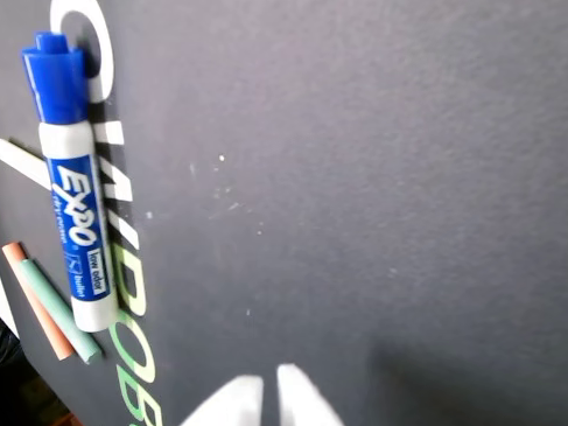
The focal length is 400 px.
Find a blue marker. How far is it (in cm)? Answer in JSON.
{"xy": [54, 67], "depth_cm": 12.8}
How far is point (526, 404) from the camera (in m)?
0.076
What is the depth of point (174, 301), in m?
0.152
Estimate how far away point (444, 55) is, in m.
0.066
